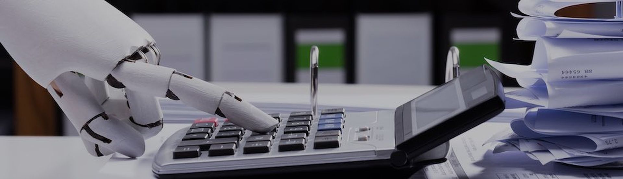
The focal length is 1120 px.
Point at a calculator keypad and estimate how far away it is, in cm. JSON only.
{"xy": [264, 141], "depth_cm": 65.1}
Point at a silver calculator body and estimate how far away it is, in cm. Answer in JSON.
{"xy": [350, 147], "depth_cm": 63.3}
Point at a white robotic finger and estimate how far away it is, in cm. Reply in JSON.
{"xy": [192, 93], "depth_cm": 67.6}
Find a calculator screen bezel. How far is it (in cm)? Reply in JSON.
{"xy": [455, 118], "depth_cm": 60.9}
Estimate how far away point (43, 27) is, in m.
0.673
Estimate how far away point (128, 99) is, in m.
0.733
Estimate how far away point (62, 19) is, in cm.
67.8
